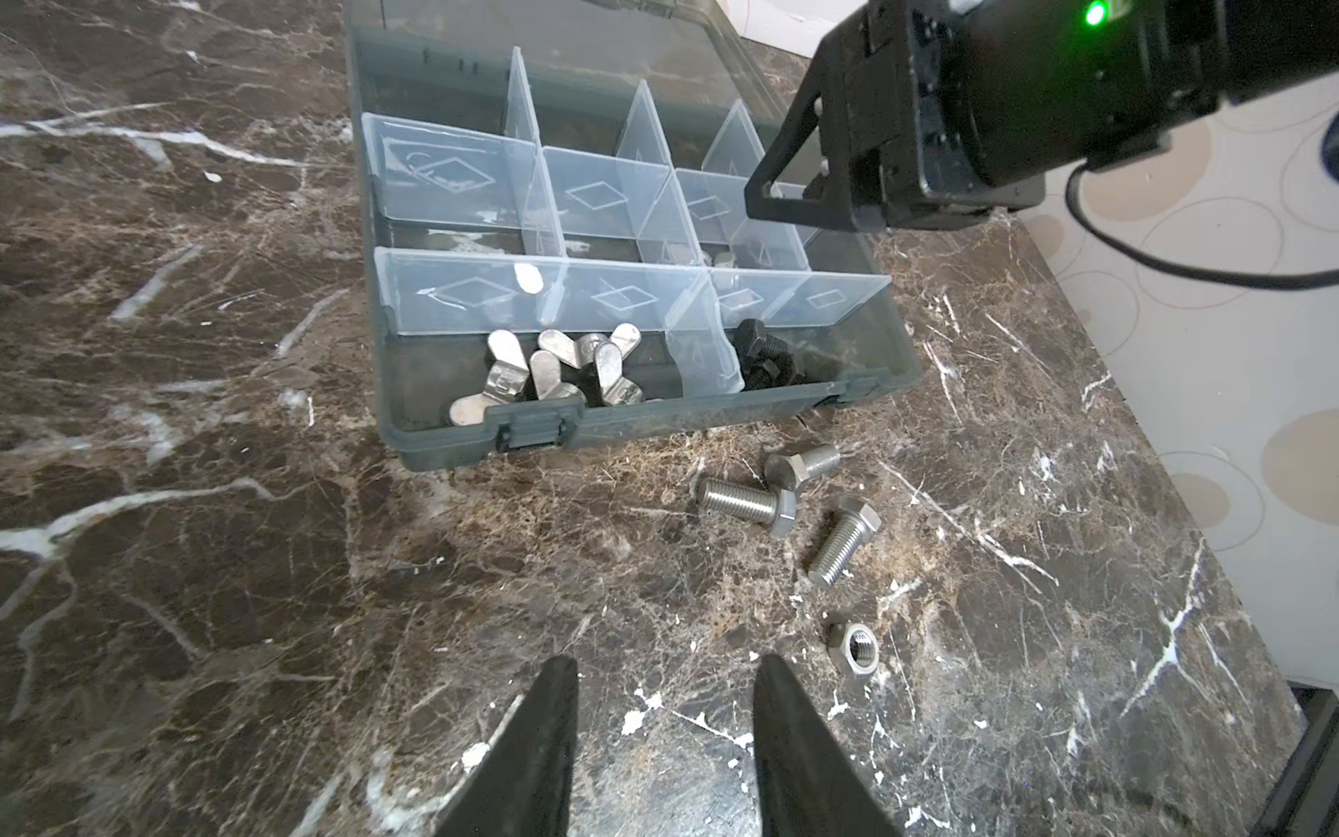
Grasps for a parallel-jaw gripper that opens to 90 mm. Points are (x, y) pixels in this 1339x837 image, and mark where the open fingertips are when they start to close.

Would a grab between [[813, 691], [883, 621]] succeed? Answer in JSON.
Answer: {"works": true}

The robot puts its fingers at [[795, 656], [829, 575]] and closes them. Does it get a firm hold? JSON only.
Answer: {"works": false, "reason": "misses"}

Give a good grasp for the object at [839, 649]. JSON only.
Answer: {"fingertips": [[840, 600], [854, 696]]}

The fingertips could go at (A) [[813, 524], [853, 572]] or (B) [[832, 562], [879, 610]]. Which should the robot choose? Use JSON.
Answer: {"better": "A", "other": "finger_hits_object"}

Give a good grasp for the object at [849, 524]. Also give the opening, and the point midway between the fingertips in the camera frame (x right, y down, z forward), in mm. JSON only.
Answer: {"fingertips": [[810, 524], [856, 572]], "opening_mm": 38, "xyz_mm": [98, 72, 272]}

